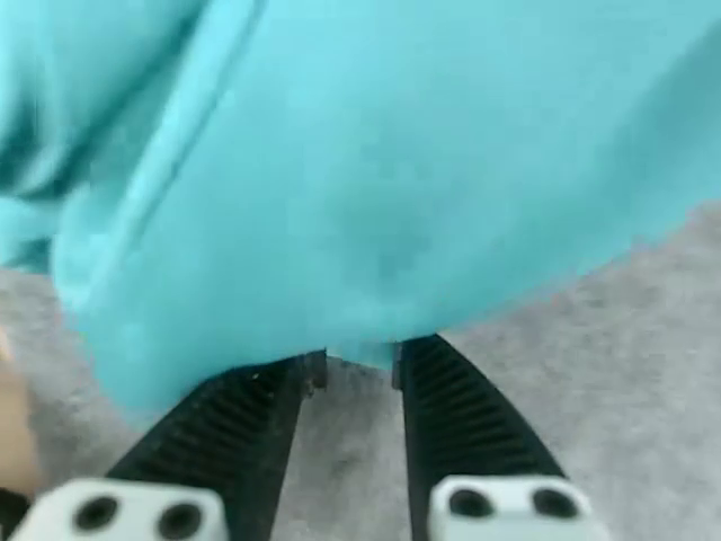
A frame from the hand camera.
- Between the spot at pixel (261, 448) and the spot at pixel (676, 481), which is at greater depth?
A: the spot at pixel (676, 481) B: the spot at pixel (261, 448)
- A
- Need depth of the spot at pixel (240, 393) from the camera.
A: 18.5 cm B: 10.3 cm C: 59.8 cm D: 33.2 cm
- B
- The spot at pixel (632, 322) and the spot at pixel (473, 455): which of them is farther from the lens?
A: the spot at pixel (632, 322) B: the spot at pixel (473, 455)
- A
